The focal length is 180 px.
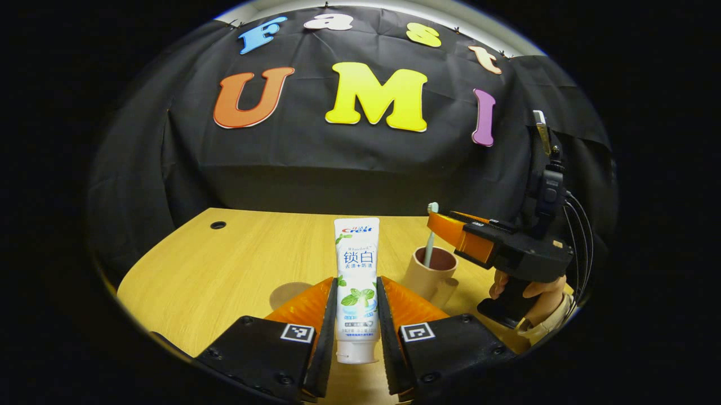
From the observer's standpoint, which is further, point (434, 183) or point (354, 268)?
point (434, 183)

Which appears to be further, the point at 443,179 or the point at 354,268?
the point at 443,179

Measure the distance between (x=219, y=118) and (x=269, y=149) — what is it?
0.245m

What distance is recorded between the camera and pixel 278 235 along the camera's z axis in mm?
419

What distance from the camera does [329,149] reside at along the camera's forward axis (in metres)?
0.517

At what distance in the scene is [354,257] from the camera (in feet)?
0.426

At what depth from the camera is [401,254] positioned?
39.3 cm

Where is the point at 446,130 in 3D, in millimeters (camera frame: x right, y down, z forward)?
(326, -314, 543)

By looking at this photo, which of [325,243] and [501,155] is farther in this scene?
[501,155]

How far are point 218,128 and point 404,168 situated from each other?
653mm

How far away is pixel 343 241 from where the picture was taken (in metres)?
0.136

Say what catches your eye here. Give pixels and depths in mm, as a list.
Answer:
- toothpaste (357, 282): 120 mm
- desktop (226, 270): 253 mm

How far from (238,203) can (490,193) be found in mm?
987

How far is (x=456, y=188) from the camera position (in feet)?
2.113

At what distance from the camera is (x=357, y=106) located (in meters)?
0.480

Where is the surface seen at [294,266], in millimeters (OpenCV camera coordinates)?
(-120, 129, 312)

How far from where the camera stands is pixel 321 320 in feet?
0.265

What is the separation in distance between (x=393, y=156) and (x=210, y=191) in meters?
0.645
